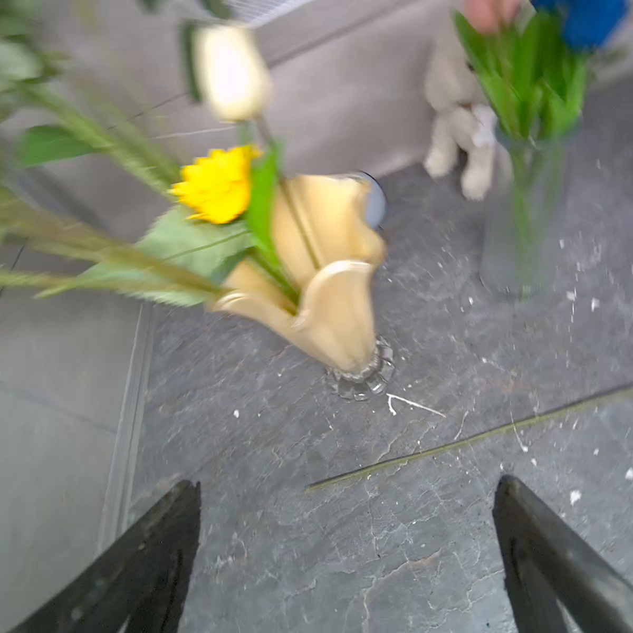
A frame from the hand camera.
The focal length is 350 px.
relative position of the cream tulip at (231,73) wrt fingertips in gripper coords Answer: 61 millimetres to the left, 105 millimetres up, 159 millimetres forward
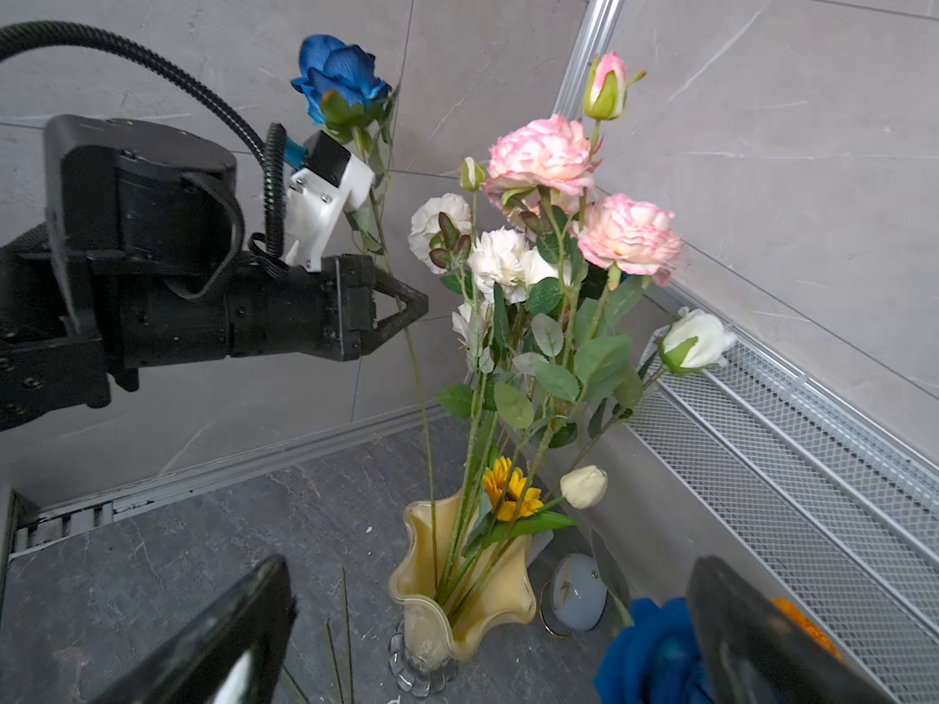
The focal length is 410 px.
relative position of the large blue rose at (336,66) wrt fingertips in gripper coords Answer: 113 millimetres to the left, 121 millimetres up, 262 millimetres forward
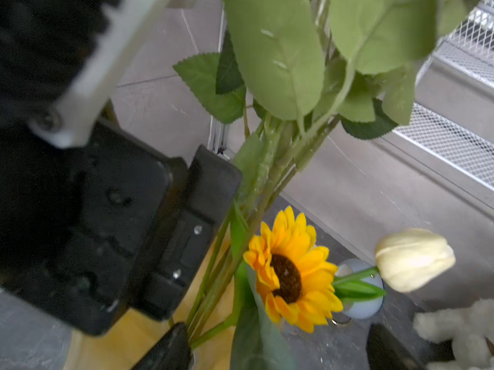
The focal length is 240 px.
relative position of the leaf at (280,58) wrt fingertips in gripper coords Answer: 2 millimetres to the left, 90 millimetres up, 31 millimetres forward
